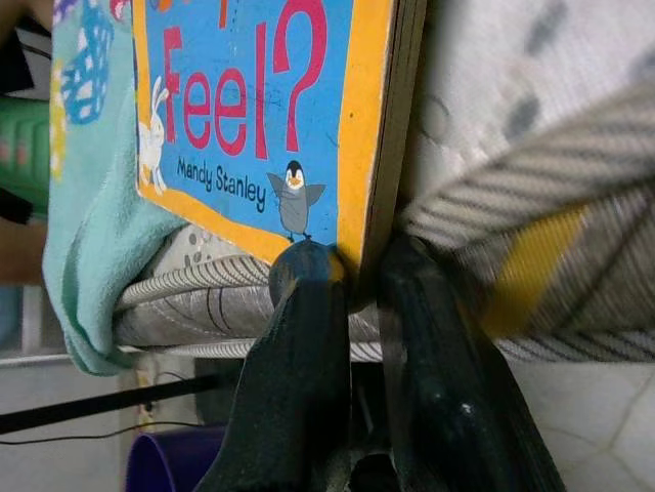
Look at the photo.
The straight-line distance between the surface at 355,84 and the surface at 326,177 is 0.02 m.
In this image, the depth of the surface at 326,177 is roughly 0.10 m.
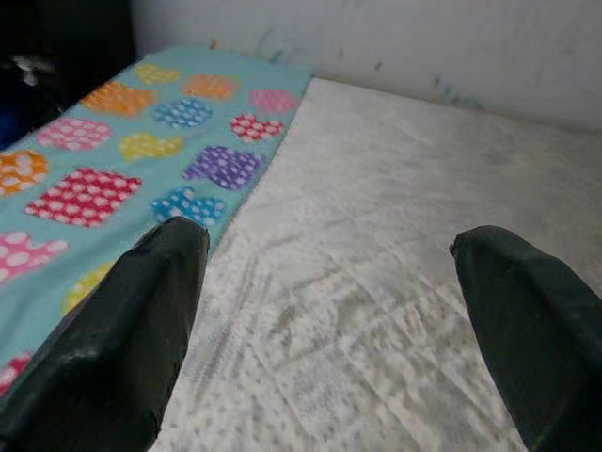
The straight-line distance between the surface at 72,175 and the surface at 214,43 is 0.74 m.
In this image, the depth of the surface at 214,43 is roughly 1.22 m.
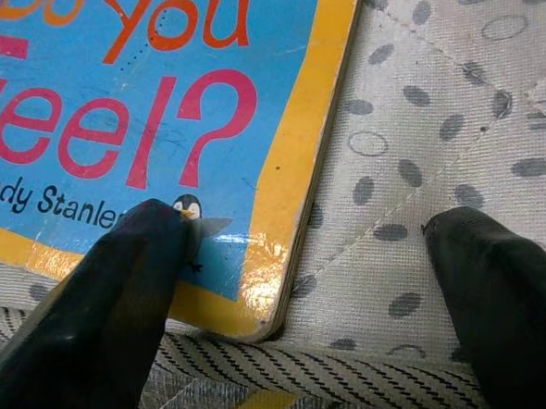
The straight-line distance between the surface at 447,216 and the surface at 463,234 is 0.01 m.
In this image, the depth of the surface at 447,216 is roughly 0.09 m.
